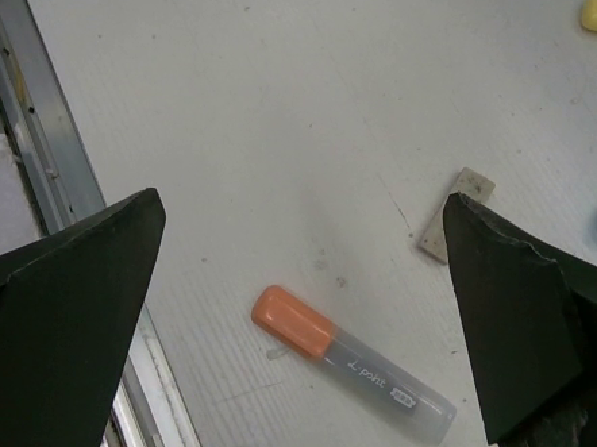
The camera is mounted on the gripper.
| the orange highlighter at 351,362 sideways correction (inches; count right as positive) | 0.8 |
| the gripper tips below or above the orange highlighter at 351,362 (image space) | above |
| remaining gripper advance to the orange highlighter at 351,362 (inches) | 0.2 |
